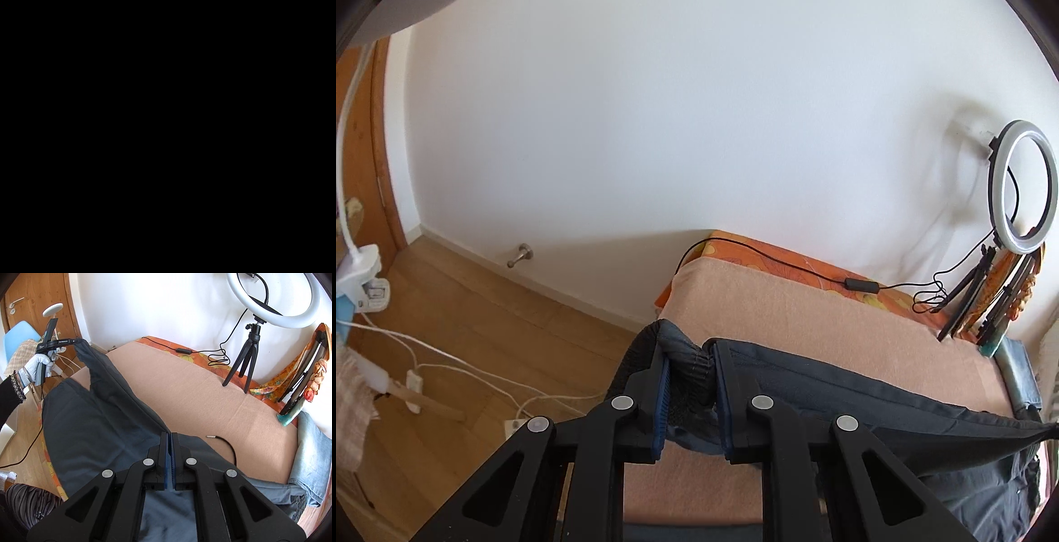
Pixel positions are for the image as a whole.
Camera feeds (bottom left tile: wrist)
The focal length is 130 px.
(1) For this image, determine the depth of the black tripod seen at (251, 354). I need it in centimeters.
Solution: 28.7cm.
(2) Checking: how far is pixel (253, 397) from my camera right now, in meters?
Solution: 0.341m.
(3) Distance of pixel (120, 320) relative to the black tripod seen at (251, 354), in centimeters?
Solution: 81.0cm.
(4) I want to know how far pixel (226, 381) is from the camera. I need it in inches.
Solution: 14.1in.
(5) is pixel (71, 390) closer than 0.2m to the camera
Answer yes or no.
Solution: No.
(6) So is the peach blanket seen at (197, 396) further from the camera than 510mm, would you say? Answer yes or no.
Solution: No.
